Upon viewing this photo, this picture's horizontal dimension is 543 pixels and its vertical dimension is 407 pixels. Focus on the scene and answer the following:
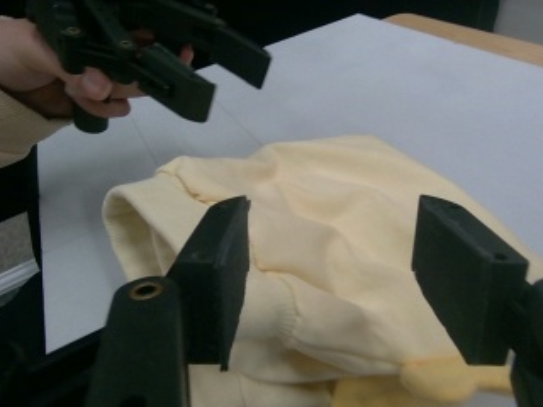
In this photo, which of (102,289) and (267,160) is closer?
(267,160)

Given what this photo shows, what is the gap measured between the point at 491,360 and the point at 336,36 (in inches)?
20.95

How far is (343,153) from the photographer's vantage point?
0.229 meters

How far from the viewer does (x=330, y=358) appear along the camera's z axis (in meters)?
0.138

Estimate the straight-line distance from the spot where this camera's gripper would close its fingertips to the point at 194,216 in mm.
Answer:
85

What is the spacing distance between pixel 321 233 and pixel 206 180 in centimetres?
6.9

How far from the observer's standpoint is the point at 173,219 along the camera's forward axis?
17.2 cm

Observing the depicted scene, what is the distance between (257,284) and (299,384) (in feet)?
0.195

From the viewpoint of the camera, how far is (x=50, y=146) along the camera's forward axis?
42.2 cm

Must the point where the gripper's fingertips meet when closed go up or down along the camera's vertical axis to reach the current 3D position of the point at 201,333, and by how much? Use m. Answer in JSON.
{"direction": "down", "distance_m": 0.019}

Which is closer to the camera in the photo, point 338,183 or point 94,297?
point 338,183

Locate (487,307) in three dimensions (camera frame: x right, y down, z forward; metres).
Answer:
(0.041, 0.020, 0.067)

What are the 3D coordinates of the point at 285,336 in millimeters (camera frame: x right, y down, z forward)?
(5, 49, 135)

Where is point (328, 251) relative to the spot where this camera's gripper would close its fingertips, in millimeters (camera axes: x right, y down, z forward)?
(11, 17, 65)

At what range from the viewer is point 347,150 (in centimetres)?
23.0

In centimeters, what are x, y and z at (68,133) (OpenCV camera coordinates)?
(-23.2, -8.1, 44.0)

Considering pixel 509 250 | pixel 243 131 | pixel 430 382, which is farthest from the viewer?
pixel 243 131

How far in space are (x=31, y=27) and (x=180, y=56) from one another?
9.3cm

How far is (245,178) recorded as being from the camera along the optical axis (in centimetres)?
21.7

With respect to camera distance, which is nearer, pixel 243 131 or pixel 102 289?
pixel 102 289

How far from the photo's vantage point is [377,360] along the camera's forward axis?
13.7cm

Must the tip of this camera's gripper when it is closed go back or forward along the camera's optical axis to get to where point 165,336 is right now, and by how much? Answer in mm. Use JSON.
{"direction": "back", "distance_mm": 56}

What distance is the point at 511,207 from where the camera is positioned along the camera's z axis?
9.56 inches

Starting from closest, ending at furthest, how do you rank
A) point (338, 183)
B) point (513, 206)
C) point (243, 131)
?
point (338, 183) → point (513, 206) → point (243, 131)

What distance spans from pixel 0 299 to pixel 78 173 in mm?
1042

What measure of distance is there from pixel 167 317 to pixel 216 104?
1.312 ft

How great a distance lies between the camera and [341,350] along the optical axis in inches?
5.35
